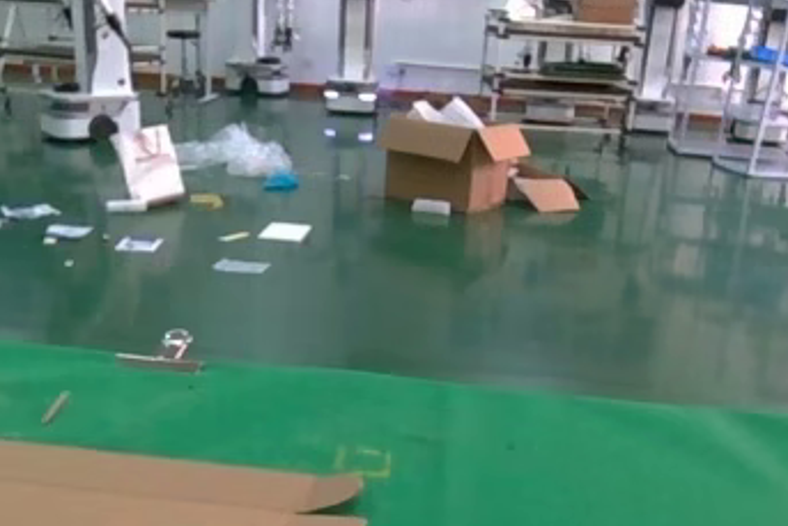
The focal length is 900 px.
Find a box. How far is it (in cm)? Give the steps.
Pixel: (449, 164)
Edges: (387, 160), (508, 171)
Size in pixels = sqrt((508 - 387)^2 + (171 - 160)^2) = 121 px
Real size ≈ 56.8 cm
Depth = focal length * real size / size in pixels = 900 * 56.8 / 121 = 422.5 cm
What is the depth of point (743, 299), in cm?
330.6
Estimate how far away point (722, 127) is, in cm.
541.3
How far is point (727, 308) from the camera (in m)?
3.210
